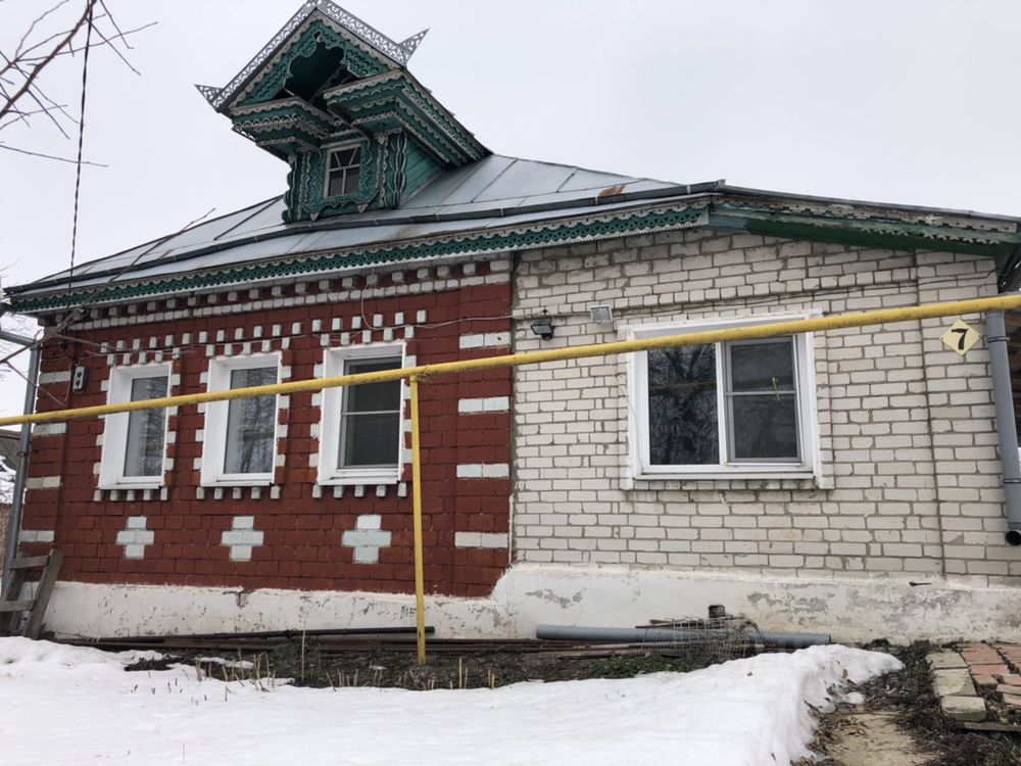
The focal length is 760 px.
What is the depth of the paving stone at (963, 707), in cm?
350.4
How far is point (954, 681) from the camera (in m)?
3.939
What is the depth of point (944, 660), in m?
4.461
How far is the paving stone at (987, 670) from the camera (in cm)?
411.7
